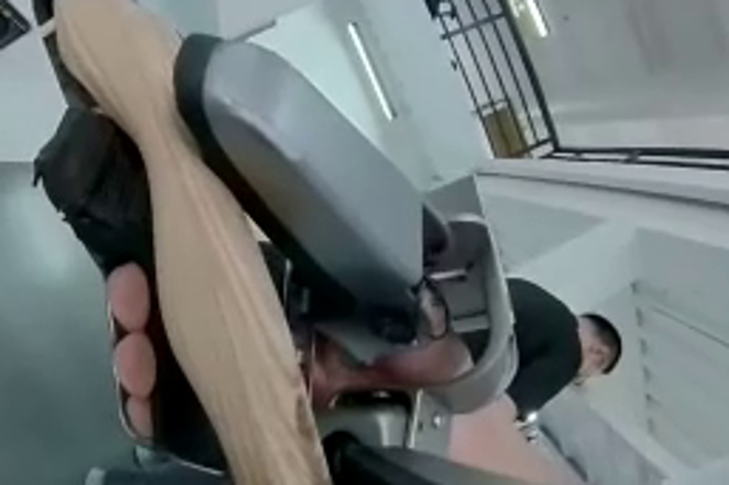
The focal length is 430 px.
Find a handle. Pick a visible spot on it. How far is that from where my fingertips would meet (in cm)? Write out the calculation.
Where the fingertips would meet: at (348, 436), depth ≈ 11.0 cm
Handle: at (219, 310), depth ≈ 8.6 cm
Ahead = object depth − fingertip depth = 8.6 − 11.0 = -2.4 cm
Right of the fingertips ≈ -2.8 cm
Down from the fingertips ≈ -3.9 cm
Straight-line distance = √(ahead² + right² + down²) = √((-2.4)² + (-2.8)² + (-3.9)²) = 5.4 cm
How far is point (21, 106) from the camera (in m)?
0.497
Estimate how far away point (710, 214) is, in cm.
160.4
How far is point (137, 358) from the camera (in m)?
0.110
